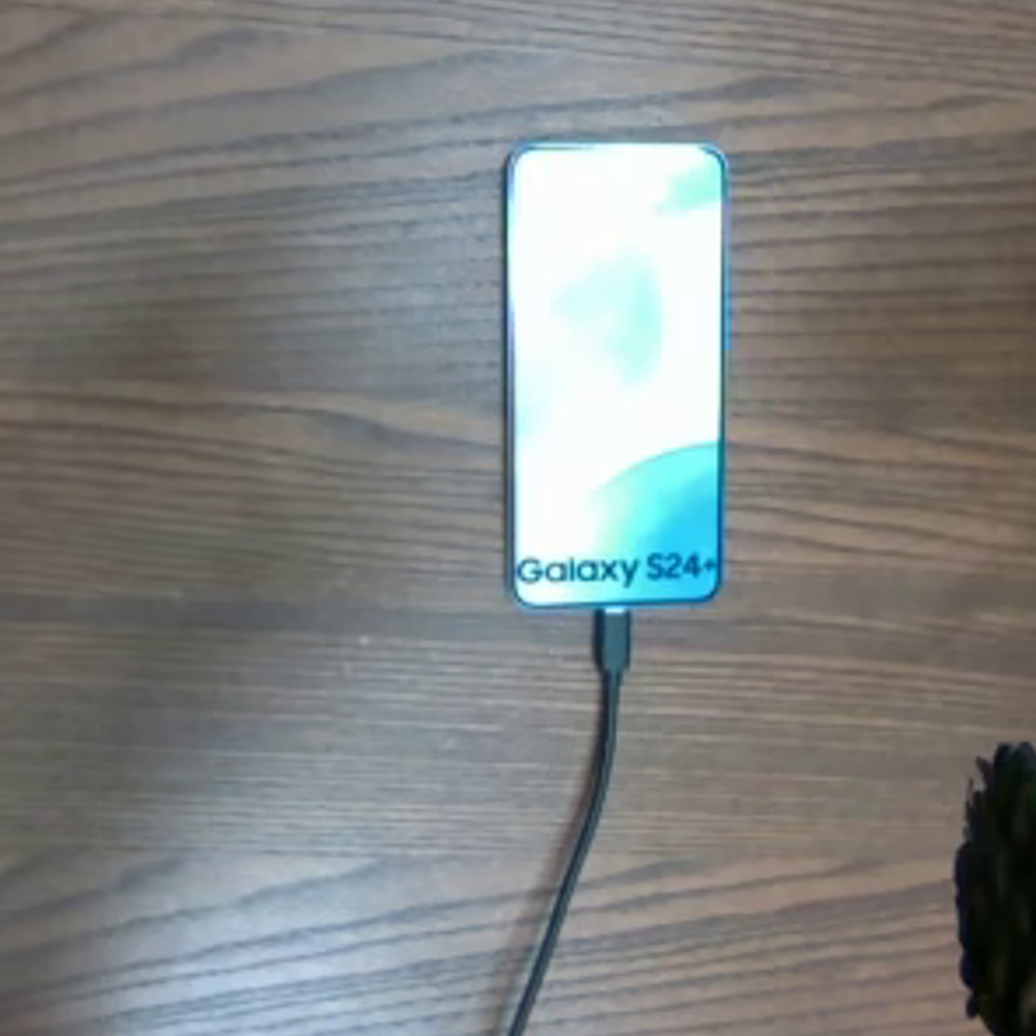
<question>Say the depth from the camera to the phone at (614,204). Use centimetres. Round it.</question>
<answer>38 cm.</answer>
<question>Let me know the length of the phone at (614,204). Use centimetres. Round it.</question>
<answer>16 cm.</answer>
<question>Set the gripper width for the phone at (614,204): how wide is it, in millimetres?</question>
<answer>74 mm.</answer>
